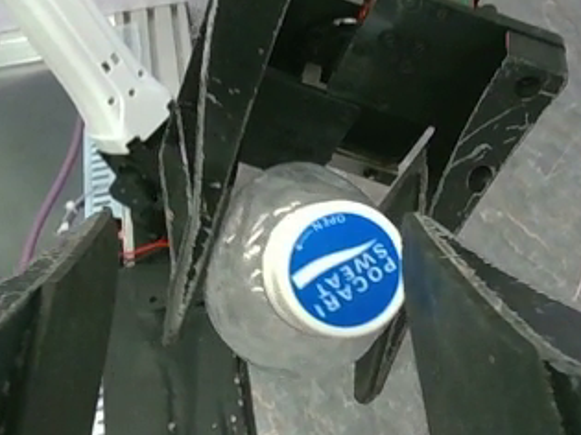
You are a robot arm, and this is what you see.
The cap at [332, 264] lies at roughly 15.9 cm from the camera.
The spot at [244, 365] lies at roughly 62.9 cm from the camera.
The spot at [89, 251] lies at roughly 12.5 cm from the camera.
The spot at [122, 91] lies at roughly 55.1 cm from the camera.
The spot at [28, 181] lies at roughly 74.1 cm from the camera.
The spot at [277, 120] lies at roughly 25.1 cm from the camera.
The distance from the camera to the spot at [294, 220] comes out to 16.4 cm.
